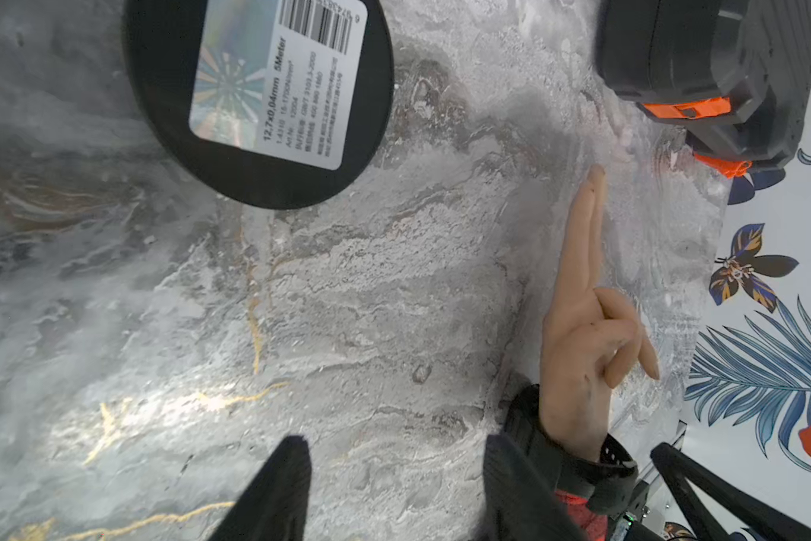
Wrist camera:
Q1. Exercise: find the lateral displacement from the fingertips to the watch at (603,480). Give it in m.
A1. right: 0.128

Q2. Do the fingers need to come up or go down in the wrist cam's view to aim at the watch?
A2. down

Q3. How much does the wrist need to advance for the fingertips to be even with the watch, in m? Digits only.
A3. 0.095

